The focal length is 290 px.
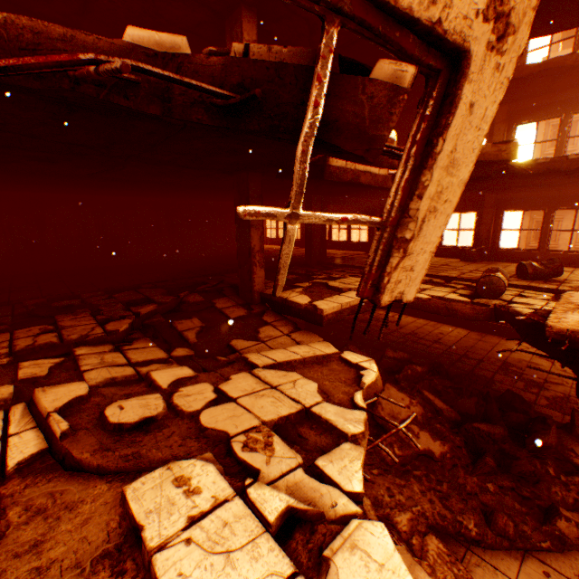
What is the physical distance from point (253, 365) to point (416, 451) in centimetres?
360

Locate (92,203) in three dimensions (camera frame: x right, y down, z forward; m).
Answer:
(-7.37, -3.23, 10.84)

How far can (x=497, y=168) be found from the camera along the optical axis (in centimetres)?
725

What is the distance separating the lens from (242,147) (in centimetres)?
464

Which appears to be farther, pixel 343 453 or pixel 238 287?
pixel 238 287

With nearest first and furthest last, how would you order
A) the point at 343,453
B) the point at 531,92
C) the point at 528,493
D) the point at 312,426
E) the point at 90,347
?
the point at 343,453 < the point at 312,426 < the point at 90,347 < the point at 528,493 < the point at 531,92

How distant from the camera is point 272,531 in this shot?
1656 mm

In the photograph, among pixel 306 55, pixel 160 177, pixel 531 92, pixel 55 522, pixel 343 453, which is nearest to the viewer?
pixel 306 55

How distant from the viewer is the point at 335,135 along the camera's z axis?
1.32 m

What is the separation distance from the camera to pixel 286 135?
152 cm

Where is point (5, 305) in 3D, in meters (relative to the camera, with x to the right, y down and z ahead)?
(-6.07, 0.34, 6.20)

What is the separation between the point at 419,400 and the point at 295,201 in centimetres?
623

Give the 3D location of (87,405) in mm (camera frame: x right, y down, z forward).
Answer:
(-1960, 1127, 2807)

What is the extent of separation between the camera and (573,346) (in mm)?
3637

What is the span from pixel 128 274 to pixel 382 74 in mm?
9998

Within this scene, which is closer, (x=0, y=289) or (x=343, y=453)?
(x=343, y=453)

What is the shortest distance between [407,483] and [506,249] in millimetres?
10295

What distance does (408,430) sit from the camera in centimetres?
559

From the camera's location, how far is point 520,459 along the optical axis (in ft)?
16.7

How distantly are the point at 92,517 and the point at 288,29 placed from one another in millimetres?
8501

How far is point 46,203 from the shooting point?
9969mm

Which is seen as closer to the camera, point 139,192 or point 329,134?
point 329,134

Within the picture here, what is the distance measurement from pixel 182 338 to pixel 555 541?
6503 mm
